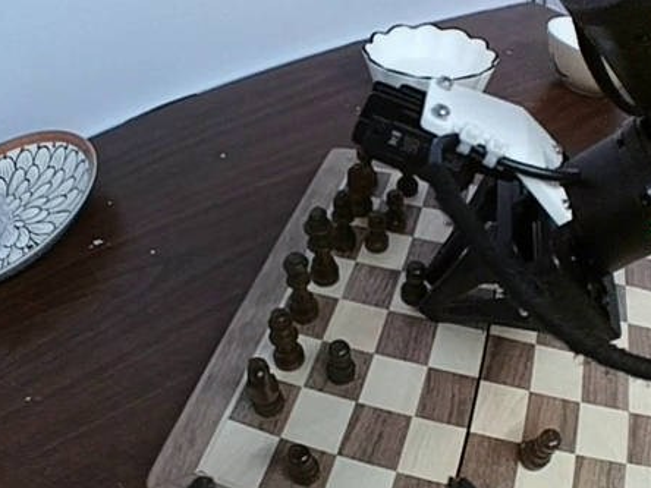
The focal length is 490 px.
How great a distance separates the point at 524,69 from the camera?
53.8 centimetres

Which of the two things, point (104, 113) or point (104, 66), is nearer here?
point (104, 66)

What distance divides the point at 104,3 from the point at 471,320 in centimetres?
45.9

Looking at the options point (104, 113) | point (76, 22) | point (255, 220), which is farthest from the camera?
point (104, 113)

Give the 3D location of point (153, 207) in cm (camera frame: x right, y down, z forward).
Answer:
(-14.5, -3.1, 39.7)

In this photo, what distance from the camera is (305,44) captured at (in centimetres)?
59.6

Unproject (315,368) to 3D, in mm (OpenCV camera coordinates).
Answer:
(-5, 67, 259)

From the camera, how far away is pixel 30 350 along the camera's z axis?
30.2 centimetres

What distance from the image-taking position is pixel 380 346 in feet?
0.873

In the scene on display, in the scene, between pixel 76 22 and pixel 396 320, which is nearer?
pixel 396 320

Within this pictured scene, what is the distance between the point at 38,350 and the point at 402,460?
0.835 feet

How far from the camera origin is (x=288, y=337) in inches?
9.46

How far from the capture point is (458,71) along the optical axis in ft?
1.684

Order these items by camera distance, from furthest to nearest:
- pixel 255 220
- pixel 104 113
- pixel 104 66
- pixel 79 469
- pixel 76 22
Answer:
pixel 104 113 → pixel 104 66 → pixel 76 22 → pixel 255 220 → pixel 79 469

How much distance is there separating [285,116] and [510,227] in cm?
32.6

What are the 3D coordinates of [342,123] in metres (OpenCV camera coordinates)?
(0.016, -0.116, 0.466)

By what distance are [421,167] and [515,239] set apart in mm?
52

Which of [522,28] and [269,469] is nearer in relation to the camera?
[269,469]

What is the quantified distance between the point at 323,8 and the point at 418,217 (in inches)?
14.86

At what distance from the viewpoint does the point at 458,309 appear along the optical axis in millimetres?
257

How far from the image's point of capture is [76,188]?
1.315ft

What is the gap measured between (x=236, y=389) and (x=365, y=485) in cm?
8.6

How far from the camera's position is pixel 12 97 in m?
0.435
